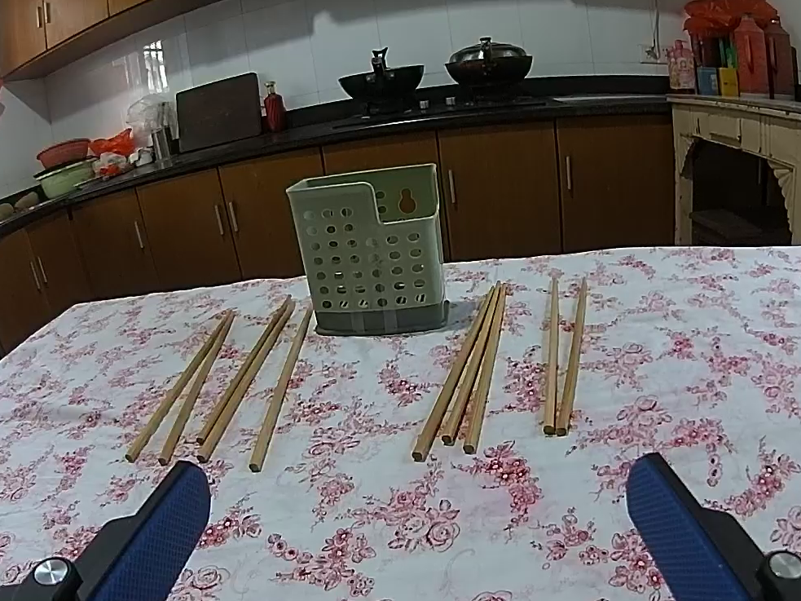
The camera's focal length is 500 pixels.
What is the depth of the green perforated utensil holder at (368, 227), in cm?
46.0
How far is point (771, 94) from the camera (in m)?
1.497
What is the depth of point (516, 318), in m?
0.468
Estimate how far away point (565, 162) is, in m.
1.526
